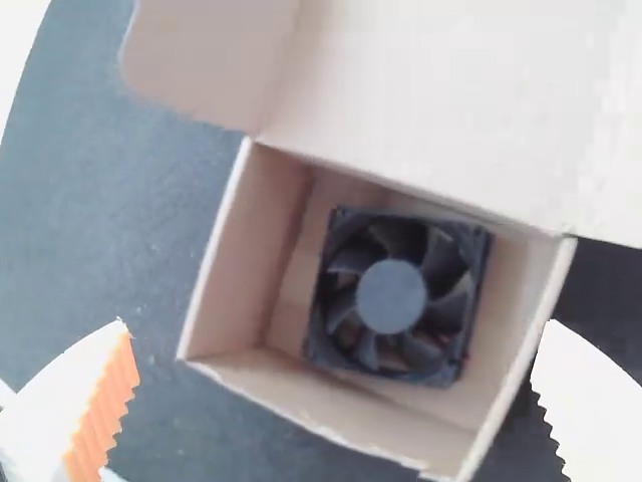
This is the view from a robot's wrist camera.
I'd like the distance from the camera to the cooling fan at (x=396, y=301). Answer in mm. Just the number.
311
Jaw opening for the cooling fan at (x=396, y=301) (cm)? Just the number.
9.3
